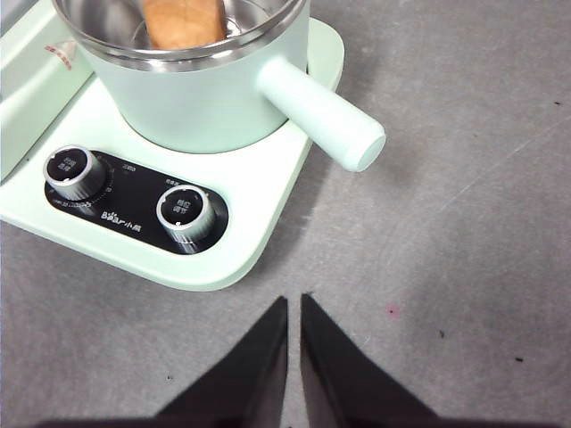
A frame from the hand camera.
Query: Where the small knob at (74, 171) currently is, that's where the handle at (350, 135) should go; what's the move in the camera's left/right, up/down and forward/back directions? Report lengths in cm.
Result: left: 18 cm, down: 1 cm, forward: 5 cm
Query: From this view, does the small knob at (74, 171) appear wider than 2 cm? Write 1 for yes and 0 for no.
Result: 1
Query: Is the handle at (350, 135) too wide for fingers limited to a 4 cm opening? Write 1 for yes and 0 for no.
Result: 0
